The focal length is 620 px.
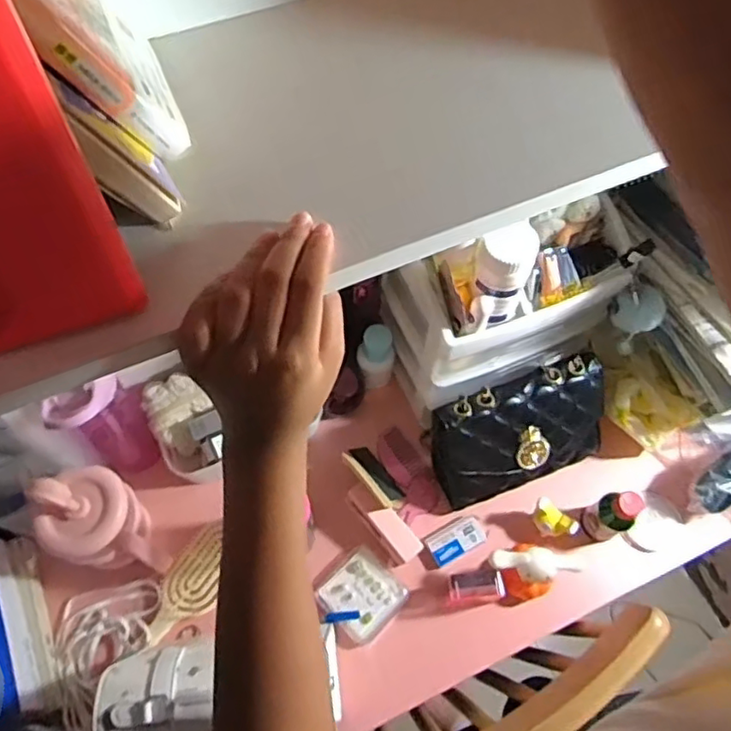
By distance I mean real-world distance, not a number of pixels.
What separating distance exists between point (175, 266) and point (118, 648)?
524 mm

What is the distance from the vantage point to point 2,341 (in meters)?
0.29

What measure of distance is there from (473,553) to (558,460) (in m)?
0.15

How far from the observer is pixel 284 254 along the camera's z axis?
12.31 inches

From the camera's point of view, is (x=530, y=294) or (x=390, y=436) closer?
(x=530, y=294)

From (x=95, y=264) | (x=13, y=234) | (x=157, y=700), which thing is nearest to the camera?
(x=13, y=234)

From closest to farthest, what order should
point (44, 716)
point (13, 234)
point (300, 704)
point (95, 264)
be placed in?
point (13, 234) < point (95, 264) < point (300, 704) < point (44, 716)

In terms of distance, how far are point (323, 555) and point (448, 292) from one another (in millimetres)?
350

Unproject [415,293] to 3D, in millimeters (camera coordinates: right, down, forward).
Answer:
(54, -78, 664)

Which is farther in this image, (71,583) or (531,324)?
(71,583)

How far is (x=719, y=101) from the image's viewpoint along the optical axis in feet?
0.81

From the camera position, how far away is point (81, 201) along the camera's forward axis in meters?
0.25

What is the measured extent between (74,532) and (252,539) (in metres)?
0.36

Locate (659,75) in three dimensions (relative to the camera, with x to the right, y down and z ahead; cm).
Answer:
(12.6, -12.4, 26.3)

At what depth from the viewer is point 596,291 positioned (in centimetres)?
64.5

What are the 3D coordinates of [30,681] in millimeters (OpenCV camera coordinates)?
(-338, 319, 621)

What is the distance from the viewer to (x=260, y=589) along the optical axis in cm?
34.9

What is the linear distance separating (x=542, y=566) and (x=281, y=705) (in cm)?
41.0

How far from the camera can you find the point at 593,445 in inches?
29.91

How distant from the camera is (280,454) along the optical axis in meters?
0.35

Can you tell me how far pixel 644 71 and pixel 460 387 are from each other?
0.47 meters

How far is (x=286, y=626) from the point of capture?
348mm
